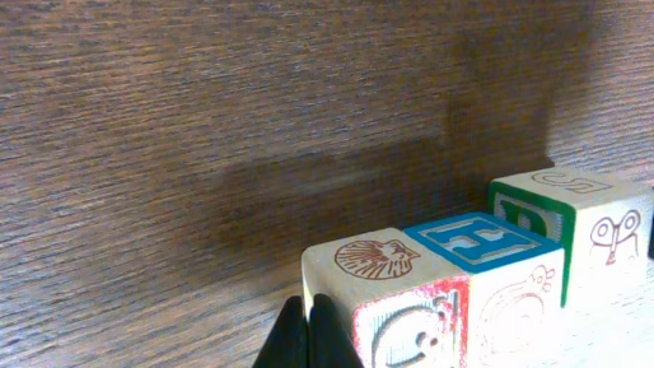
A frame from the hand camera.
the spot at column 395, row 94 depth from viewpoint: 11.2 centimeters.
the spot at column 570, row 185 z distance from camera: 12.0 centimeters.
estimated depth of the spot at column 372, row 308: 8.3 centimeters.
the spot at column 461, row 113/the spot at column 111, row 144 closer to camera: The spot at column 111, row 144.
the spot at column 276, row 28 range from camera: 9.6 centimeters.
